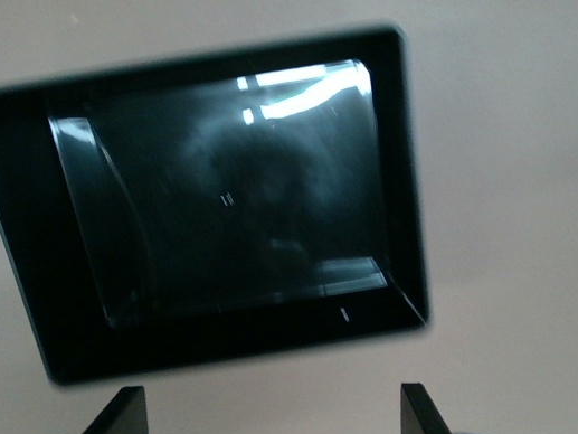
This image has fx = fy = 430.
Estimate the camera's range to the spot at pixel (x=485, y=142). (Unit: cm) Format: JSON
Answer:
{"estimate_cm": 41.7}
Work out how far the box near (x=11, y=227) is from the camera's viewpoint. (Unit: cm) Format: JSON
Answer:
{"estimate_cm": 35.8}
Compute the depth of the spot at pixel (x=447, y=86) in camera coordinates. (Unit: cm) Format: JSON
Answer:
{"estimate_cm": 40.7}
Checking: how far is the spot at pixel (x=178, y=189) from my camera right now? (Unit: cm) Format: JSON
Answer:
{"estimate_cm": 43.0}
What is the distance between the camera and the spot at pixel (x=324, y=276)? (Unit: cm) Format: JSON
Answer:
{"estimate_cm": 44.8}
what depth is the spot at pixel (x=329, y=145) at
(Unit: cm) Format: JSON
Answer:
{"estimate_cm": 42.0}
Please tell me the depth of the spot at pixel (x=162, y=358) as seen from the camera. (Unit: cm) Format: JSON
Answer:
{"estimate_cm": 39.5}
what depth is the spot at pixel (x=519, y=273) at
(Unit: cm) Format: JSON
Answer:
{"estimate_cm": 44.4}
